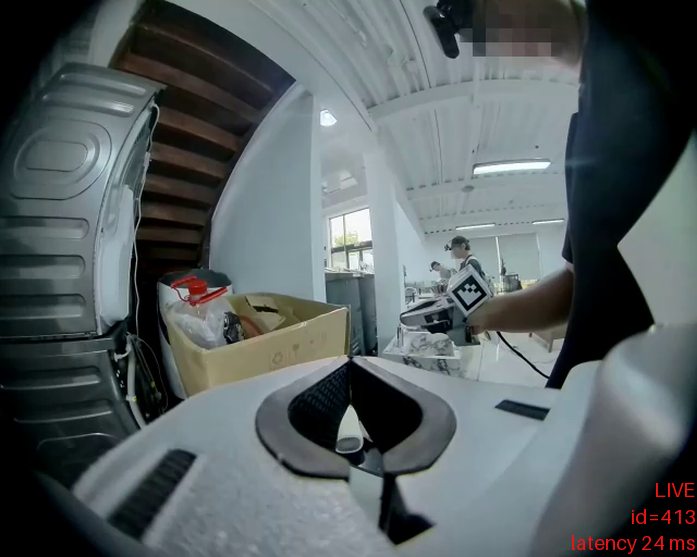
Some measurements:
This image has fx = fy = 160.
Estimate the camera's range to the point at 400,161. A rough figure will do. Approximately 208 centimeters.
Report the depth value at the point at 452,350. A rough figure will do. Approximately 88 centimeters.
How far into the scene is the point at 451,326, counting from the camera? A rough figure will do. Approximately 30 centimeters.
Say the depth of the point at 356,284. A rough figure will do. Approximately 141 centimeters.
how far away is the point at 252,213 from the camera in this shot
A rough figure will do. Approximately 113 centimeters.
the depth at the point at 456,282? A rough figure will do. Approximately 28 centimeters.
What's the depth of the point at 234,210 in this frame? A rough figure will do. Approximately 132 centimeters.
